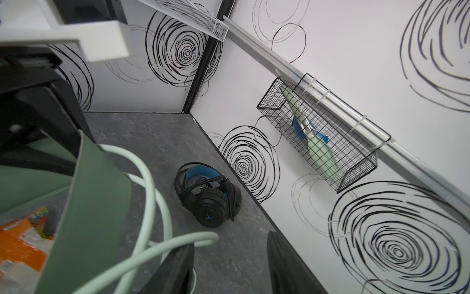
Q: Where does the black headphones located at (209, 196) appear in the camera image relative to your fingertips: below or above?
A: In the camera image, the black headphones located at (209, 196) is above the fingertips.
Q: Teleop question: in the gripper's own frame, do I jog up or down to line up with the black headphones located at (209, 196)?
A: It's down.
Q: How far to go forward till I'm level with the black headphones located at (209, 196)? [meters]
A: 0.271 meters or so.
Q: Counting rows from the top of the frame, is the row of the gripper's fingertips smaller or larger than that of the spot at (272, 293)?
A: The row number is smaller for the gripper's fingertips.
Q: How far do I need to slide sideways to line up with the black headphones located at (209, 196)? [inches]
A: Approximately 1.9 inches to the left.
